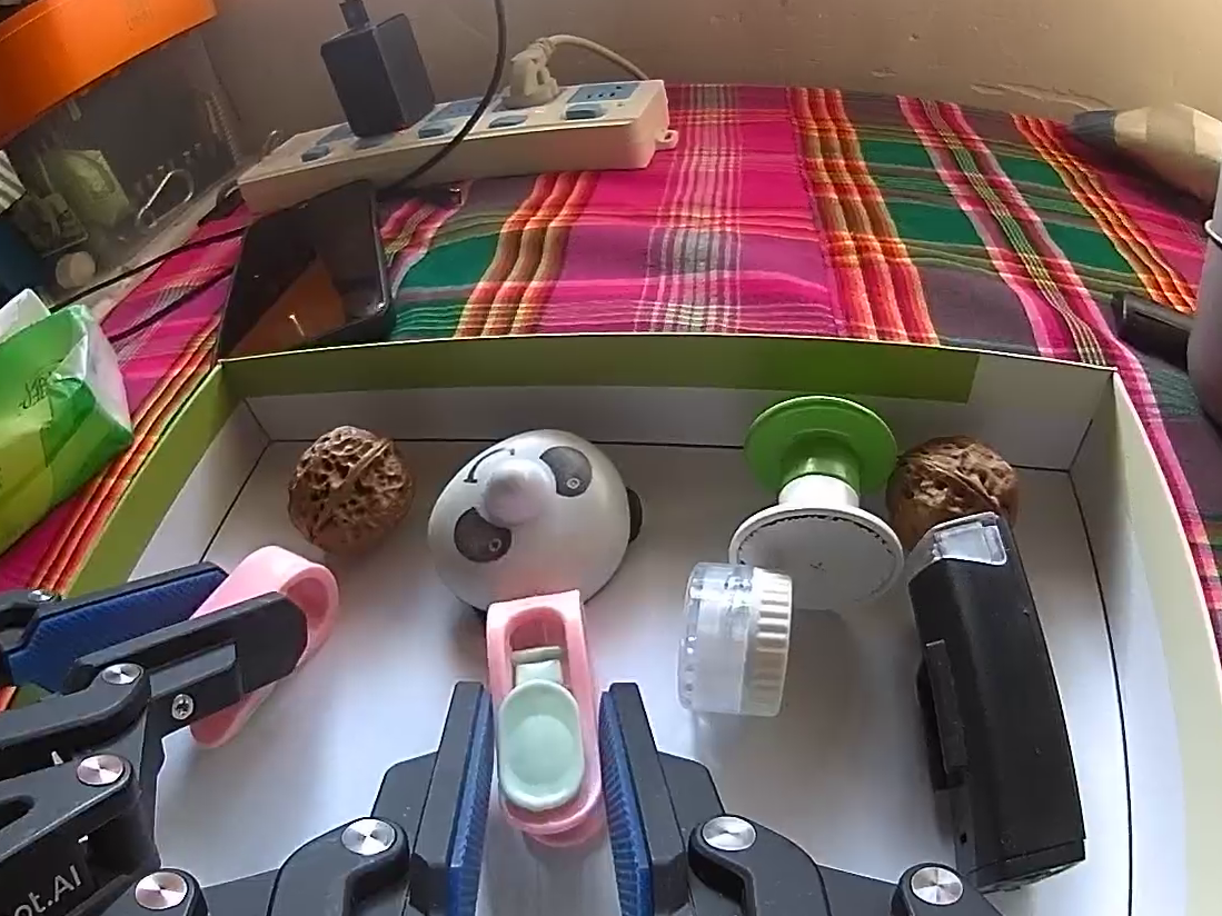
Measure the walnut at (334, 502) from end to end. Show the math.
True size ≈ 3.1 cm
Opposite edges: (301, 533), (395, 447)
Size in pixels = √((395 - 301)² + (533 - 447)²) = 127 px
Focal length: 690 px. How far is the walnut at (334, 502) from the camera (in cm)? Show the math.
Depth = focal length · true size / size in pixels = 690 · 3.1 / 127 = 16.8 cm
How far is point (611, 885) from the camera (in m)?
0.111
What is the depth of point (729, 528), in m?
0.151
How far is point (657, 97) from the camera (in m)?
0.292
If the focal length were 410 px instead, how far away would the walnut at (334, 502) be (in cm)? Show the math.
Depth = focal length · true size / size in pixels = 410 · 3.1 / 127 = 10.0 cm
